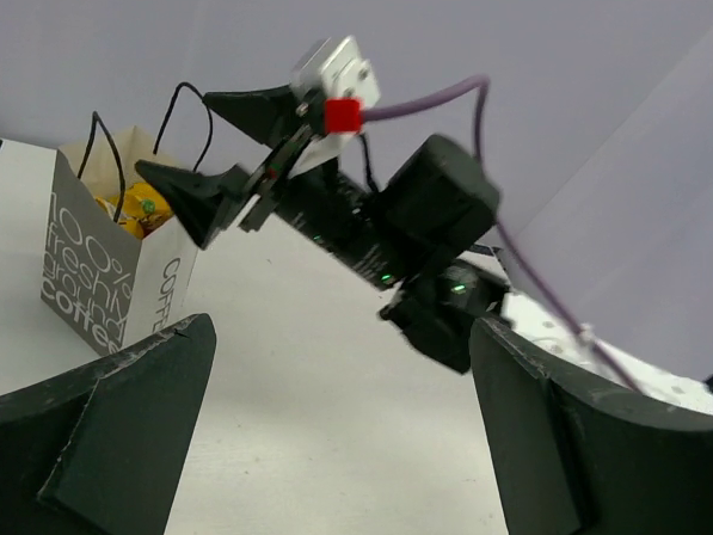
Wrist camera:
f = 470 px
In terms of distance to the camera, which is greater: the yellow packet @ <135, 209> or point <235, 6>? Return JSON.
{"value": "point <235, 6>"}

Estimate the camera's range to the bag @ <97, 269>. I need it in inches. Round it. Return JSON.
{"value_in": 18}

Measure the straight-line distance from point <295, 214> to point <260, 329>. I need it in inches. Round it. Return JSON.
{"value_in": 14}

Of the two, point <165, 512> and point <301, 413>, which is closest to the camera? Return JSON.
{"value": "point <165, 512>"}

Taking depth into account, what's the distance between the bag @ <97, 269> and the yellow packet @ <135, 209> in inches? Round it. Return JSON.
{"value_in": 3}

i need the depth for point <260, 329>
I need it in inches. Round it. Return JSON.
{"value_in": 26}

